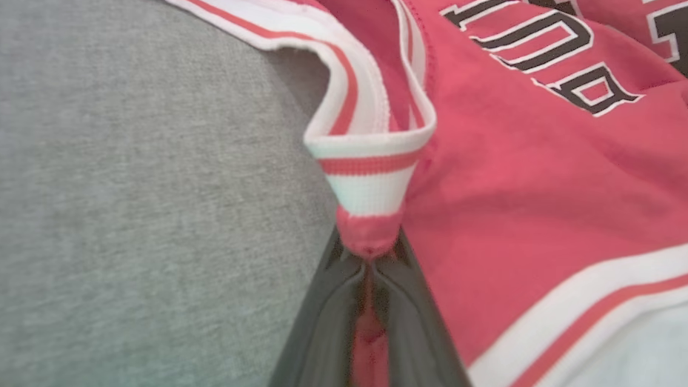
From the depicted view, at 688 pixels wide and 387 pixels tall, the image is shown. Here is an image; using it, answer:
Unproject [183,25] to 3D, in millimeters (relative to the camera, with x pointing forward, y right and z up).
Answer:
(138, -61, 64)

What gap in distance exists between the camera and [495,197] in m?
0.112

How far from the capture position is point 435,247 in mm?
106

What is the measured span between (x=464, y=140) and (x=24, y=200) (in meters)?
0.126

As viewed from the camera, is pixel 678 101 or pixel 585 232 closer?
pixel 585 232

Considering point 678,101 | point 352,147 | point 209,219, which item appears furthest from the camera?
point 678,101

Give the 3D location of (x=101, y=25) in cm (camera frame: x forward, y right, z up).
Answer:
(13.0, -8.6, 6.0)

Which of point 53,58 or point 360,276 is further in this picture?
point 53,58

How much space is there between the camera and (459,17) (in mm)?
161

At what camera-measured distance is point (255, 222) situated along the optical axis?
101 mm

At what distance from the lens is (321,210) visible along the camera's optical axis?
10.6 centimetres

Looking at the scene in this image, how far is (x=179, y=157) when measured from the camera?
0.106 meters

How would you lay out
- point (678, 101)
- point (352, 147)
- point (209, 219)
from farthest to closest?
1. point (678, 101)
2. point (209, 219)
3. point (352, 147)

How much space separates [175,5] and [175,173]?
82 mm

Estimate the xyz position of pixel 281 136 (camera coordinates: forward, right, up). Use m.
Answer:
(0.117, -0.020, 0.018)

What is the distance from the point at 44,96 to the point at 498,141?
14.4cm

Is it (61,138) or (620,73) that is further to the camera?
(620,73)

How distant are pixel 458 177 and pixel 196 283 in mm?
81

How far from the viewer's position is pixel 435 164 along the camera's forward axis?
0.115 m

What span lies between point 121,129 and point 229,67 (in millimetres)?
42

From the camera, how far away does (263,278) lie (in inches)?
3.69

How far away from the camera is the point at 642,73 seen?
0.158 metres

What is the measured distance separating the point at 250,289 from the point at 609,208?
0.118 m
